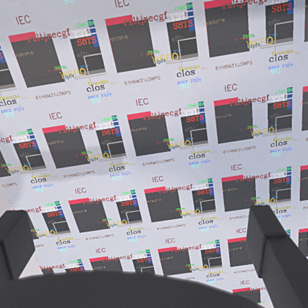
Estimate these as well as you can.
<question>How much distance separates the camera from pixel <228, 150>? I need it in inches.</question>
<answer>~7.3 in.</answer>
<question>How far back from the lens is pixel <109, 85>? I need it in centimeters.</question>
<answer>~17.2 cm.</answer>
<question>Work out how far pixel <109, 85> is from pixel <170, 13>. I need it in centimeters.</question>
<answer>~5.3 cm.</answer>
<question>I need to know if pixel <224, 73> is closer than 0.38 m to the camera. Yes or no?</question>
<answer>Yes.</answer>
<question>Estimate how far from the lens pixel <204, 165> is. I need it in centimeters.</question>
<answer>~19.1 cm.</answer>
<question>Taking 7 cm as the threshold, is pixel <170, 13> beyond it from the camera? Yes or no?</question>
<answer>Yes.</answer>
